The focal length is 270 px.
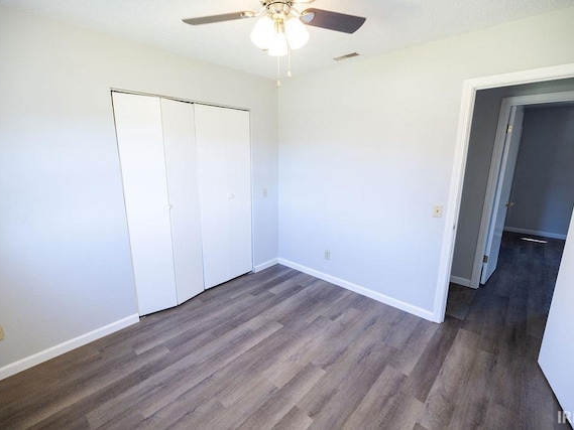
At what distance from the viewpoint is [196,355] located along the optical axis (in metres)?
2.07

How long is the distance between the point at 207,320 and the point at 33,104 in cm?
213

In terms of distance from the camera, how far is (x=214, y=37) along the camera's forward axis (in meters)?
2.03

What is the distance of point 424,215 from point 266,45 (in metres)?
1.93

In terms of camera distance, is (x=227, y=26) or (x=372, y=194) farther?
(x=372, y=194)

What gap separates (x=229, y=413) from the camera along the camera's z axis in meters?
1.61

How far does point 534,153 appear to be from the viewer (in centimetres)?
522

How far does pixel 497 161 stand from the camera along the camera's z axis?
9.36 ft

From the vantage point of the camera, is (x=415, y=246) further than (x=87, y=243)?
Yes

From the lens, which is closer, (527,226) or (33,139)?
(33,139)

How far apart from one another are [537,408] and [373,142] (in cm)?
225

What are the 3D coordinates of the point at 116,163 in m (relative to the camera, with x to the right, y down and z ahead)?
(-1.39, -0.42, 2.15)

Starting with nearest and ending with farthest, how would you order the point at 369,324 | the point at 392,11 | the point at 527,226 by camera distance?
the point at 392,11 < the point at 369,324 < the point at 527,226

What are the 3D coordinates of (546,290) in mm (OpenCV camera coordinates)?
(3006, 879, 3118)

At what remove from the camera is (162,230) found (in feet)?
8.23

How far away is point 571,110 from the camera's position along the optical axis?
4.78 metres

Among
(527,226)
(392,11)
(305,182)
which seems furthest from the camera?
(527,226)

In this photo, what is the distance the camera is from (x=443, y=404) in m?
1.68

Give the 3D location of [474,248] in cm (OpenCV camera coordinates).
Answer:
(216, 38, 309)

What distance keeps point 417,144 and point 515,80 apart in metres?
0.74

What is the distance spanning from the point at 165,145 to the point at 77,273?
4.18ft

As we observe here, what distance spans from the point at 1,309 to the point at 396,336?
2.98 meters

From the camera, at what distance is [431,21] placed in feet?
5.92
